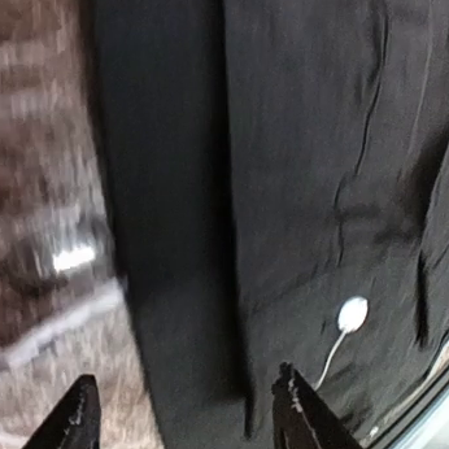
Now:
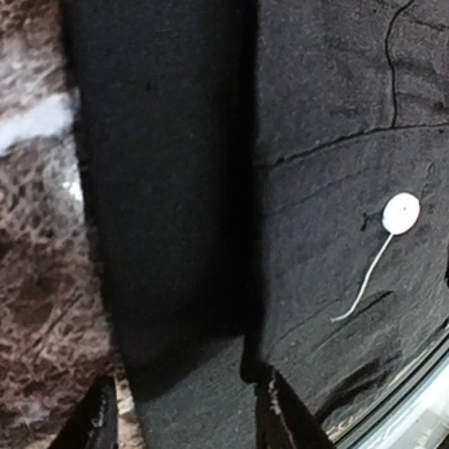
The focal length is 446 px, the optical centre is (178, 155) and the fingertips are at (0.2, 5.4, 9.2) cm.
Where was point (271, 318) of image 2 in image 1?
[259, 399]
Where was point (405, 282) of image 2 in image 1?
[364, 358]
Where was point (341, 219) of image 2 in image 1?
[304, 330]
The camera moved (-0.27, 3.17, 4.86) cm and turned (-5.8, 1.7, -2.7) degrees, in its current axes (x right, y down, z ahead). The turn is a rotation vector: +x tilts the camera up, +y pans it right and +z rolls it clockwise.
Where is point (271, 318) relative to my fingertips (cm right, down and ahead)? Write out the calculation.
Same point in image 1: (259, 399)
Lens distortion: too large to triangulate
Estimated depth ≈ 10.3 cm
Right of the camera ≈ 2.3 cm
Down from the camera ≈ 4.0 cm
Offset = (right, down, depth) − fingertips = (2.3, 4.0, 10.3) − (0.2, 5.4, 9.2) = (2.1, -1.4, 1.1) cm
Between the fingers? no
